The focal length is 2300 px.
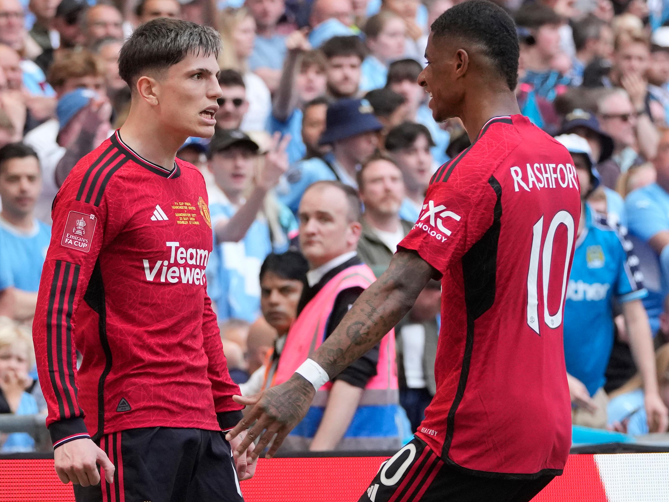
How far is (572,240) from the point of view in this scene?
683 centimetres

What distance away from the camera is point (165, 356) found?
693 cm

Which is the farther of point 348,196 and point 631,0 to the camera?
point 631,0

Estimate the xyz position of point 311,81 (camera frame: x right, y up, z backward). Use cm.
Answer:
(-19, 137, -1854)

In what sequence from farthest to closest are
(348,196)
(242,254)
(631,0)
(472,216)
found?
(631,0)
(242,254)
(348,196)
(472,216)

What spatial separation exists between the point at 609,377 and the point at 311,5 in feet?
28.2

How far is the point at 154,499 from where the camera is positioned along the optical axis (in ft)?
22.2

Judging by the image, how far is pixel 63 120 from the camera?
635 inches

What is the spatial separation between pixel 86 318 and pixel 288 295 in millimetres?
4835

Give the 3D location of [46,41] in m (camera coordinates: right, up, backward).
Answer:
(-2.50, 1.81, -19.96)

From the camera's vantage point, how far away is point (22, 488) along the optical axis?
29.5ft

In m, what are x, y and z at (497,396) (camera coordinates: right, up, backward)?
(0.46, -0.41, -6.46)

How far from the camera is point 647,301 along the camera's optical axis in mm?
16187

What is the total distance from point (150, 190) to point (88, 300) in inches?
15.4

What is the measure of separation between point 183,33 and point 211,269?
7893 millimetres

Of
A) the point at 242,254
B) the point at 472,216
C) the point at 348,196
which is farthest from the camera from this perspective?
the point at 242,254

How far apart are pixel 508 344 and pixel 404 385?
18.7ft

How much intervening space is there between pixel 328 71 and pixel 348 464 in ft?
29.6

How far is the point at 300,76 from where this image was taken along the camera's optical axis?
1847 centimetres

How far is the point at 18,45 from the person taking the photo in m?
18.7

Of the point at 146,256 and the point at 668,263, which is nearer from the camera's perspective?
the point at 146,256

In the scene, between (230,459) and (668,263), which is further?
(668,263)

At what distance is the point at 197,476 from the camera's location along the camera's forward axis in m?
7.08
